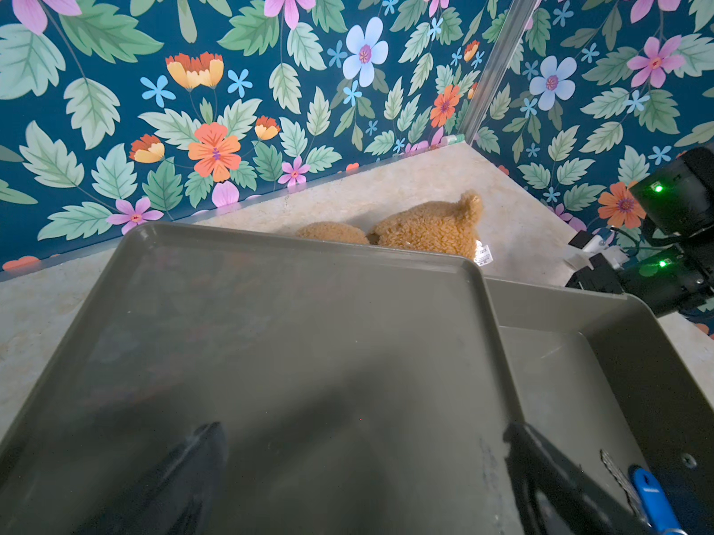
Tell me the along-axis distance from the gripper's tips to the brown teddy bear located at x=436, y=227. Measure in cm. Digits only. 25.1
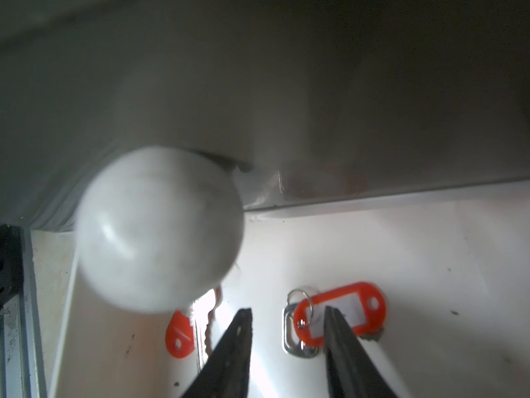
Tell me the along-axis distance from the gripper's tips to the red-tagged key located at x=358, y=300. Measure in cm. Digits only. 2.2
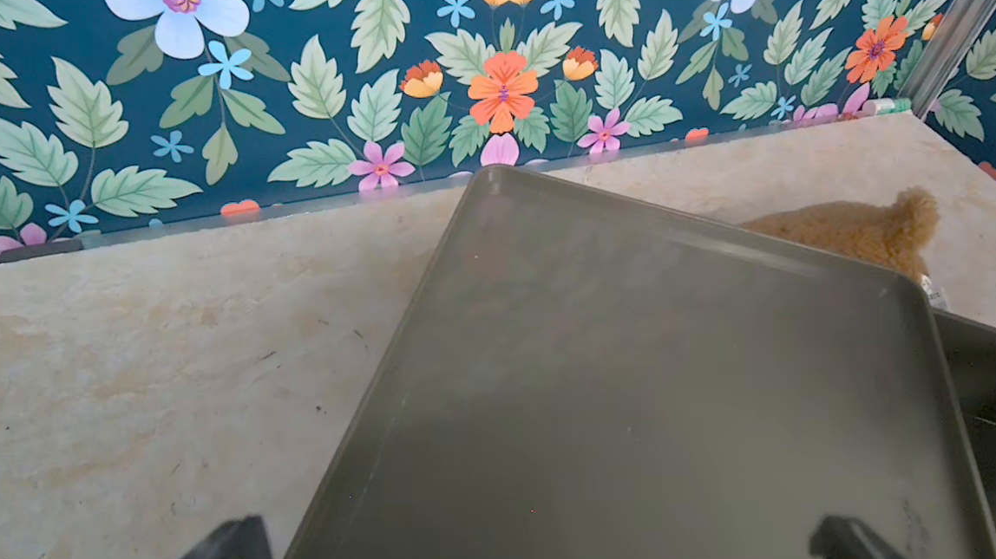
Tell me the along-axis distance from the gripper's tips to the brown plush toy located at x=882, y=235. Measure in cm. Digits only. 27.4
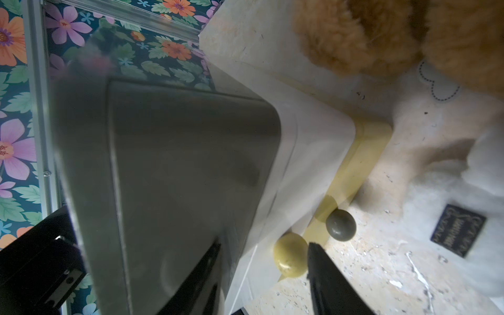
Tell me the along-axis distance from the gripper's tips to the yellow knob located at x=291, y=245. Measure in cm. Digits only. 2.5
